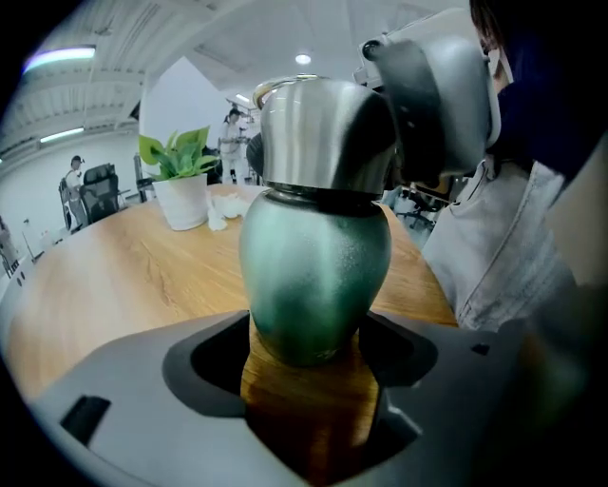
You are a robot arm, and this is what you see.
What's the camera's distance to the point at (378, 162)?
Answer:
4.3 centimetres
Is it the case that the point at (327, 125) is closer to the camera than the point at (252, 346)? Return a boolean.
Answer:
true
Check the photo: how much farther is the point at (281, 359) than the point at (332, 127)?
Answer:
4.3 centimetres
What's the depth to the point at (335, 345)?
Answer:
6.9 centimetres
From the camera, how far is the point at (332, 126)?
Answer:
3.6 centimetres
